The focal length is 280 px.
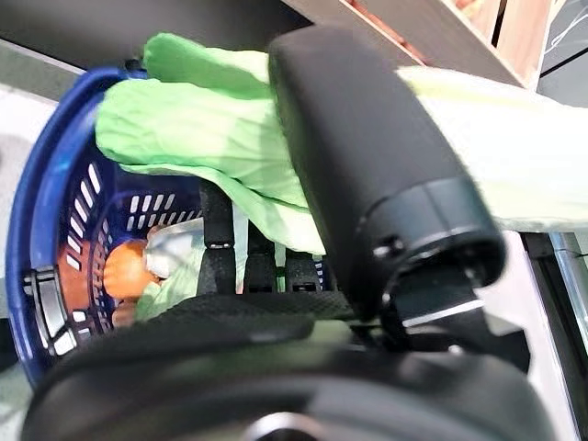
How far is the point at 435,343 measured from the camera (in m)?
0.055

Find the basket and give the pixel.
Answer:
(56, 183)
